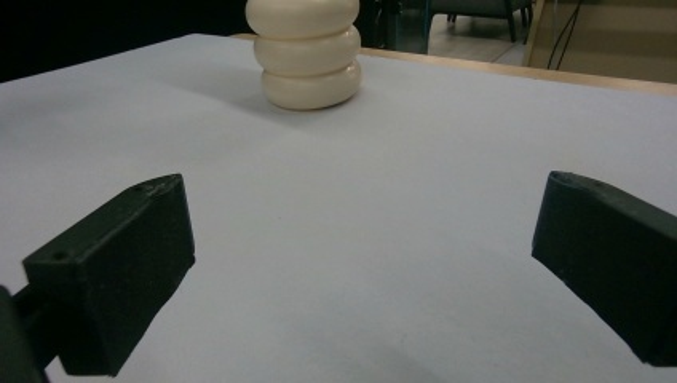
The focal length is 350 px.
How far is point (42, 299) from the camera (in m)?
0.055
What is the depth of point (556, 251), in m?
0.084
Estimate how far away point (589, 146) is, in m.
0.247
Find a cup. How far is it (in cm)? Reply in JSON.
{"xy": [310, 53], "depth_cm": 29.9}
